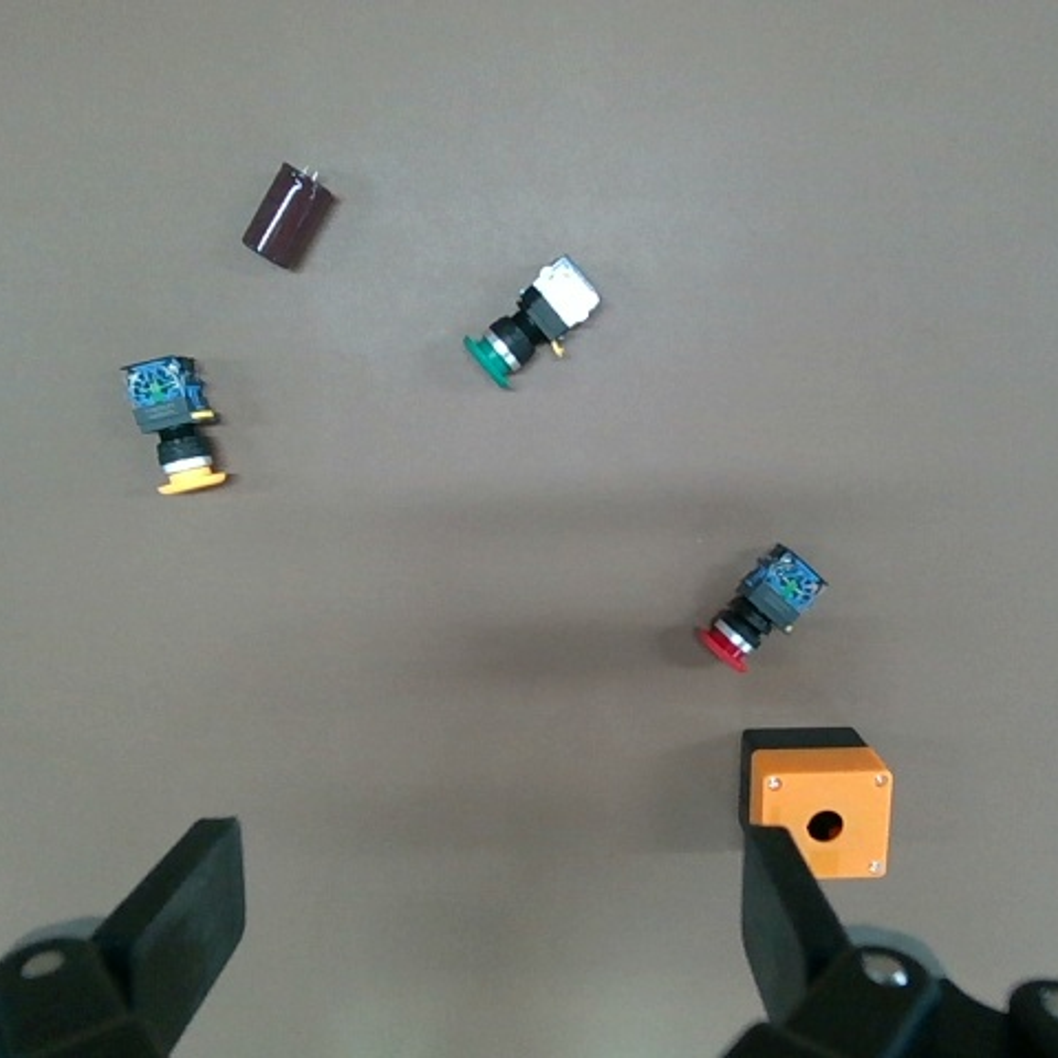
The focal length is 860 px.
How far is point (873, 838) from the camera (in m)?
0.511
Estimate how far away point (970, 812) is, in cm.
57.4
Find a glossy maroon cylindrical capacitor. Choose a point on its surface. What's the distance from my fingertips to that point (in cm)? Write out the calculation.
Where the fingertips would meet: at (500, 843), depth ≈ 16.4 cm
Glossy maroon cylindrical capacitor: at (283, 225), depth ≈ 47.4 cm
Ahead = object depth - fingertip depth = 47.4 - 16.4 = 31.0 cm
Right of the fingertips ≈ -14.2 cm
Down from the fingertips ≈ -23.1 cm
Straight-line distance = √(ahead² + right² + down²) = √(31.0² + (-14.2)² + (-23.1)²) = 41.2 cm
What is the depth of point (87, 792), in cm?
57.4
